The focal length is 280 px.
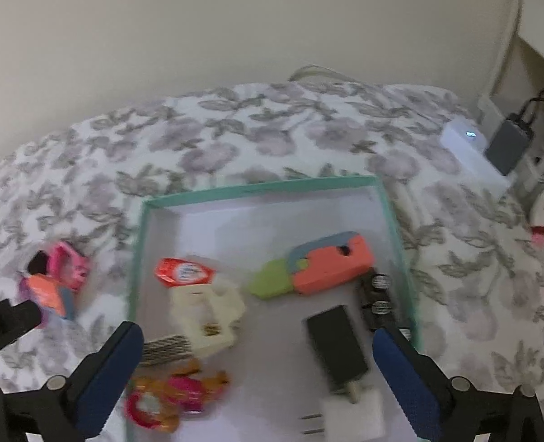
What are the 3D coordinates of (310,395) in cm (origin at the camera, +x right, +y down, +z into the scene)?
(3.2, 13.5, 18.5)

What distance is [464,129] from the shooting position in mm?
292

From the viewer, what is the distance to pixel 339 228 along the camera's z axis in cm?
25.9

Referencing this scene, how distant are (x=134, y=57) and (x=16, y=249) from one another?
1.179 feet

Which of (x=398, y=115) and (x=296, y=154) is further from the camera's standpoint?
(x=398, y=115)

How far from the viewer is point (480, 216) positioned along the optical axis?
0.259m

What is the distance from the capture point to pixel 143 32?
0.333 metres

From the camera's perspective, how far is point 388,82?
0.421m

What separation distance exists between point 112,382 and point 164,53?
0.461 meters

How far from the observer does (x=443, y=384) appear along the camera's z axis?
6.3 cm

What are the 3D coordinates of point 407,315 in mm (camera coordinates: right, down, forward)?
(110, 73, 196)

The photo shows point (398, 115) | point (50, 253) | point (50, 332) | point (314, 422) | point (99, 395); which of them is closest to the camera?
point (99, 395)

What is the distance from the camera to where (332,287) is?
0.229m

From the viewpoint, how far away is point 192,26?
0.339 meters

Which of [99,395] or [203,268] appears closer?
[99,395]

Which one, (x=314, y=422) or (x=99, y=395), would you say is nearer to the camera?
(x=99, y=395)

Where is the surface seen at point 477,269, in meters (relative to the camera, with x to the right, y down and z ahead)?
(0.214, 0.044, 0.228)

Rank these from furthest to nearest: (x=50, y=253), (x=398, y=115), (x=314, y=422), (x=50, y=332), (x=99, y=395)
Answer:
(x=398, y=115)
(x=50, y=253)
(x=50, y=332)
(x=314, y=422)
(x=99, y=395)

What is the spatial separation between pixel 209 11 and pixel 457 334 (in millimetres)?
505

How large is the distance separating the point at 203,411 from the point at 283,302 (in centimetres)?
11.2

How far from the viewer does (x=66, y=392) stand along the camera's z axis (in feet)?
0.176

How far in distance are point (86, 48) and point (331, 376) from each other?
0.561 m

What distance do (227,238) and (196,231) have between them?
3.4 cm
